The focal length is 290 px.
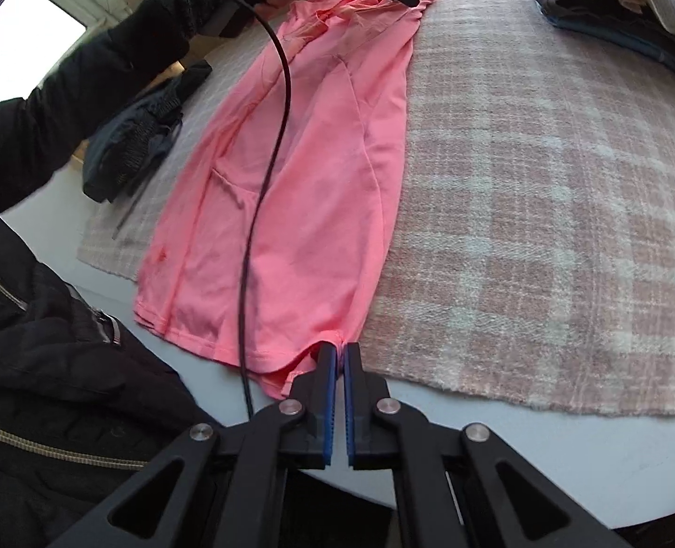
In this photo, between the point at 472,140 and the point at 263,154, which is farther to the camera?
the point at 263,154

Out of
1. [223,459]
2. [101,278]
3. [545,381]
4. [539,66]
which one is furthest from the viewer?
[101,278]

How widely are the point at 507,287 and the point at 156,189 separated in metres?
0.409

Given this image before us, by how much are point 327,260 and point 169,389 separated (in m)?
0.129

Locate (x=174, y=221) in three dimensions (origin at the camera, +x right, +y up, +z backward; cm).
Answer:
(-17.0, 5.5, -26.4)

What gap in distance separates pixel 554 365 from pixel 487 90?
181 millimetres

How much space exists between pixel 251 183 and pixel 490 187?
179mm

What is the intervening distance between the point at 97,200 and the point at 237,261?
0.465m

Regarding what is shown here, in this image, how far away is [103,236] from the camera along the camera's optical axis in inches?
16.05

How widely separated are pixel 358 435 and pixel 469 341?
0.242 ft

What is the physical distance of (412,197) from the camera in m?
0.155

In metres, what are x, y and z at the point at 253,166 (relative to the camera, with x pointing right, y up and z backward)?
(-0.073, 0.093, -0.232)

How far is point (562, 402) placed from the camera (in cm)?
8.9

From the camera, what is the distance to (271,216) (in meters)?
0.189

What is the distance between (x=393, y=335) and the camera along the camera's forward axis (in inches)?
5.34

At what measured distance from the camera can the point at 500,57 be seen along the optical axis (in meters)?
0.160

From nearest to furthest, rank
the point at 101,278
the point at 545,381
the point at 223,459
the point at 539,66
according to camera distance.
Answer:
the point at 223,459 < the point at 545,381 < the point at 539,66 < the point at 101,278

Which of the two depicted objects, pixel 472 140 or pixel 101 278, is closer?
pixel 472 140

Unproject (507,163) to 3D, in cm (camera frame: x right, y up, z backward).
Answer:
(9.6, 6.3, -13.6)

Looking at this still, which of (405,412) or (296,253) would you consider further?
(296,253)

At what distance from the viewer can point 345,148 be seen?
18.0 centimetres

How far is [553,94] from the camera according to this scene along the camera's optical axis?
0.131 metres

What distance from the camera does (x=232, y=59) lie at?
0.402 metres
